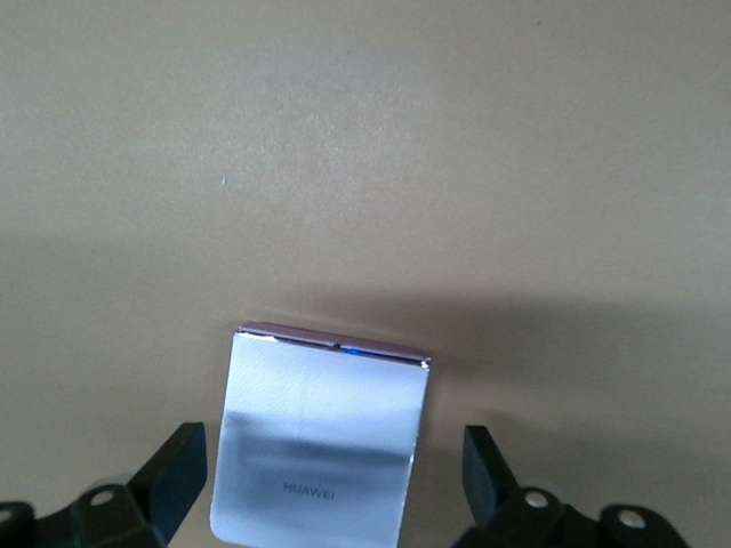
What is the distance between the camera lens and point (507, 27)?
16.1cm

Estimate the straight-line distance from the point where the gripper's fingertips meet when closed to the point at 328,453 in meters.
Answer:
0.010

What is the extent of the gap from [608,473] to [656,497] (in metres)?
0.020

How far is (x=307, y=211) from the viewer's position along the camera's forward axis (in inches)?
6.81

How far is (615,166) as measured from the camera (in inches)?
6.37

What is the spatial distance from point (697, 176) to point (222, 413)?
20.6cm

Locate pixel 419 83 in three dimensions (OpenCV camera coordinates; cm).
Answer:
(1.9, -7.2, 16.5)

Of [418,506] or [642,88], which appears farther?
[418,506]

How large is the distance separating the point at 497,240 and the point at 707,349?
89 mm

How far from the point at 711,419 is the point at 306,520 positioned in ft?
0.521

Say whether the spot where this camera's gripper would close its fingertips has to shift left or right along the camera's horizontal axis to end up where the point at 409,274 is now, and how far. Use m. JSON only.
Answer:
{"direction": "right", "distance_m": 0.027}

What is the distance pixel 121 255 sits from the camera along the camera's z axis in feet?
0.593

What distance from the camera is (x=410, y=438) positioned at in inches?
6.50

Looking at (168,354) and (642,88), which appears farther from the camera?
(168,354)

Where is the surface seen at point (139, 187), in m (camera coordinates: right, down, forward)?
(-0.093, -0.036, 0.178)

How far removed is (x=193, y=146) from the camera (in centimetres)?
17.5

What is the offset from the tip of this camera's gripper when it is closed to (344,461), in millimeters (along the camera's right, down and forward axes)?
(2, 11, 3)

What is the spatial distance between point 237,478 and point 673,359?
17.3 centimetres

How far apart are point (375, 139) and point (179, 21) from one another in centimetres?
9.0

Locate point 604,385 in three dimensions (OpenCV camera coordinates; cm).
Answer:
(9.1, 4.2, 16.9)

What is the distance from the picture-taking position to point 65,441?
0.623ft

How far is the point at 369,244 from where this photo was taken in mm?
172

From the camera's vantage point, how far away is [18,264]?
18.5 cm

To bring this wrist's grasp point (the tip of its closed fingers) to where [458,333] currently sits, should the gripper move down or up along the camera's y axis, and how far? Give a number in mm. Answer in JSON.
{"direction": "up", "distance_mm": 37}
